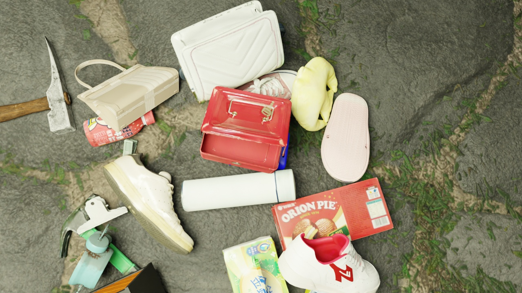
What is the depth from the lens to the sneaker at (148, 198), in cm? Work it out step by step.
Edges: (117, 158), (192, 250)
Real span across the line of sight ≈ 24.2 cm
Apparent span = √((192 − 117)² + (250 − 158)²) = 119 px
Focal length ≈ 370 px
Distance from the camera = focal length × real span / apparent span = 370 × 24.2 / 119 = 75.2 cm
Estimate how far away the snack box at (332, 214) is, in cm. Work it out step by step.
Edges: (277, 232), (386, 202)
Real span across the line of sight ≈ 24.0 cm
Apparent span = √((386 − 277)² + (232 − 202)²) = 113 px
Distance from the camera = focal length × real span / apparent span = 370 × 24.0 / 113 = 78.6 cm
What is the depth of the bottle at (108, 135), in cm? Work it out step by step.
Edges: (85, 134), (153, 116)
Real span across the line of sight ≈ 14.9 cm
Apparent span = √((153 − 85)² + (134 − 116)²) = 70 px
Distance from the camera = focal length × real span / apparent span = 370 × 14.9 / 70 = 78.8 cm
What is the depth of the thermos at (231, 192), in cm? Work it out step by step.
Edges: (180, 197), (295, 184)
Real span across the line of sight ≈ 23.6 cm
Apparent span = √((295 − 180)² + (197 − 184)²) = 116 px
Distance from the camera = focal length × real span / apparent span = 370 × 23.6 / 116 = 75.3 cm
